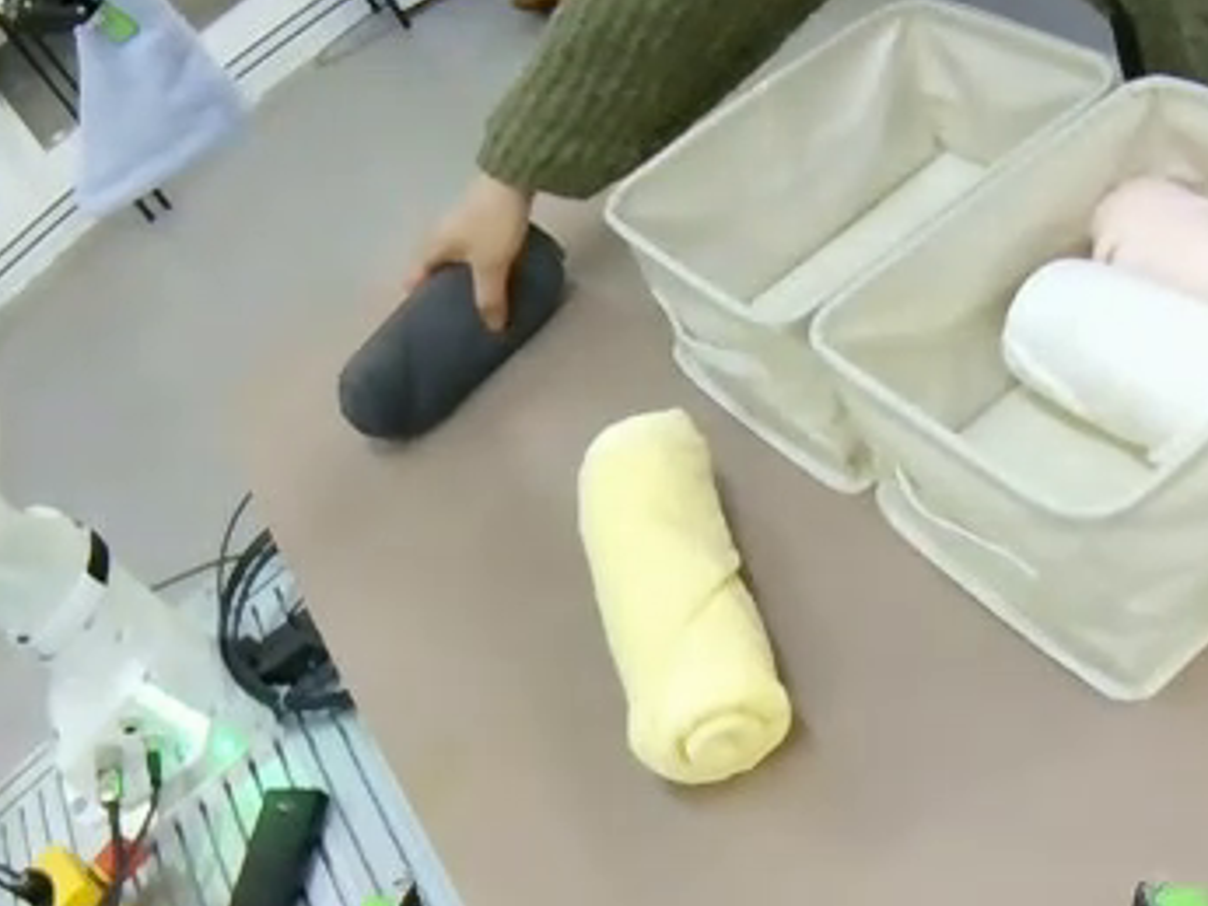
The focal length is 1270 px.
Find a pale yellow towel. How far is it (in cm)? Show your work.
Location: (709, 711)
Endpoints: (602, 623), (739, 579)
Apparent size = √((739 − 602)² + (623 − 579)²) = 144 px
True size ≈ 7.8 cm
Depth = focal length × true size / apparent size = 1270 × 7.8 / 144 = 68.8 cm
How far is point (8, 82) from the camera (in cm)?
338.2
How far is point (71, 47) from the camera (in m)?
3.445
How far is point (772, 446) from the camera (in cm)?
81.5
